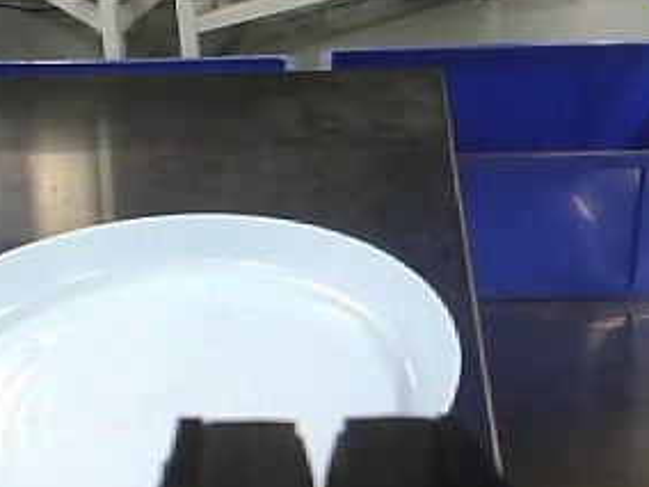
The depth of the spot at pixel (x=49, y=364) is 379 mm.
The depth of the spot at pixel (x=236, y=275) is 420 mm.
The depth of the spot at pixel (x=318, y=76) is 613 mm.
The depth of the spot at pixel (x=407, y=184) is 497 mm.
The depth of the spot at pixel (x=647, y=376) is 1040 mm.
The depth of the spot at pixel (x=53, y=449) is 341 mm.
